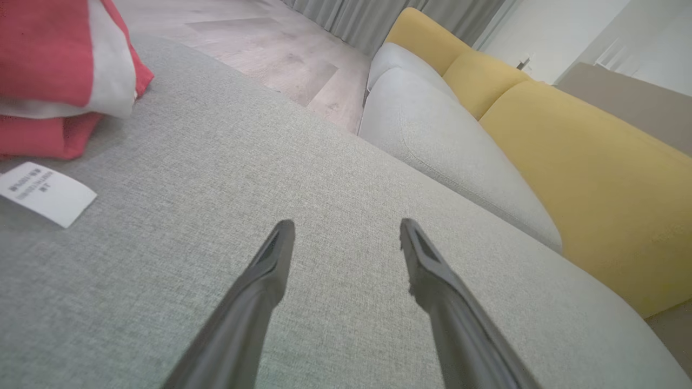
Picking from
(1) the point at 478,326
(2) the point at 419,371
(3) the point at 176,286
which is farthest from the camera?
(2) the point at 419,371

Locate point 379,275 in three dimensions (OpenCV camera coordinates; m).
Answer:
(0.025, 0.051, 0.196)

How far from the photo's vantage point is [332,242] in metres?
0.20

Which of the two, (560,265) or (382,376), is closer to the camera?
(382,376)

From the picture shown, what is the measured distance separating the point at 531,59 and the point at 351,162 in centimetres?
231.1

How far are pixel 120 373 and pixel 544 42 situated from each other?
8.514 feet

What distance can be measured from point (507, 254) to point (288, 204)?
0.28m

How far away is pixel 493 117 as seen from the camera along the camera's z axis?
4.592ft

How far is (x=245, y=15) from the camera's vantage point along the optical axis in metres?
1.87

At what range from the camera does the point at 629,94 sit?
1.06 meters

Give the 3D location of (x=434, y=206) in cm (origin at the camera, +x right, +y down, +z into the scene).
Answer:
(10.7, -0.1, 32.3)

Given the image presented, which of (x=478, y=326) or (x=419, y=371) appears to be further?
(x=419, y=371)

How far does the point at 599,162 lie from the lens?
75.7 centimetres

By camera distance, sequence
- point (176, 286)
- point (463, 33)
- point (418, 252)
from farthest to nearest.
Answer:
point (463, 33) → point (176, 286) → point (418, 252)

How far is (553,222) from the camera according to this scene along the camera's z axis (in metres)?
0.80

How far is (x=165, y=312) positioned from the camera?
0.397 feet

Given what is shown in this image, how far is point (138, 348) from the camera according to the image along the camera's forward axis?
4.27 inches

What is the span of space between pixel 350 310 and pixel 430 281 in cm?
10.0

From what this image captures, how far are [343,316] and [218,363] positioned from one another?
0.377 ft

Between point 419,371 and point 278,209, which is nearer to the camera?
point 419,371

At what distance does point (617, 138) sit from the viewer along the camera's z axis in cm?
75.9

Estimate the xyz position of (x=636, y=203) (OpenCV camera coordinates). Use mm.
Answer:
(720, -6, 622)

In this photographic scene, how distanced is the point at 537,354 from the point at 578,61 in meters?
1.95
